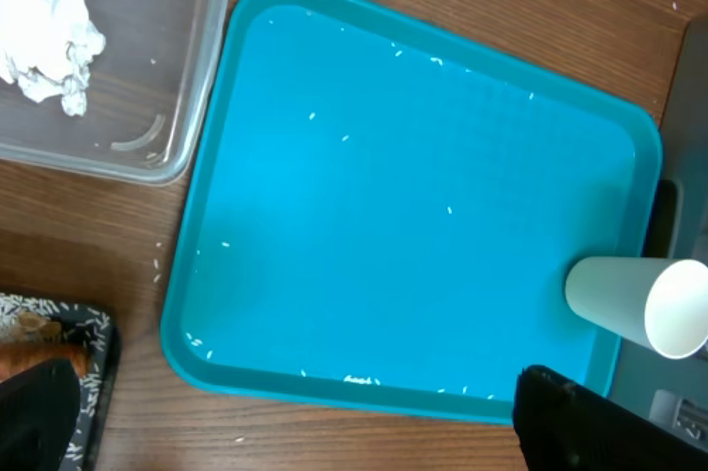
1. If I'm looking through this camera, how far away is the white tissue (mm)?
257
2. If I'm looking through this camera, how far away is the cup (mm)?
335
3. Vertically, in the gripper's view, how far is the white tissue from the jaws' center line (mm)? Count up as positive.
49
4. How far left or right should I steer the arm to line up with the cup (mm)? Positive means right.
261
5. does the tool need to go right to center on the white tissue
no
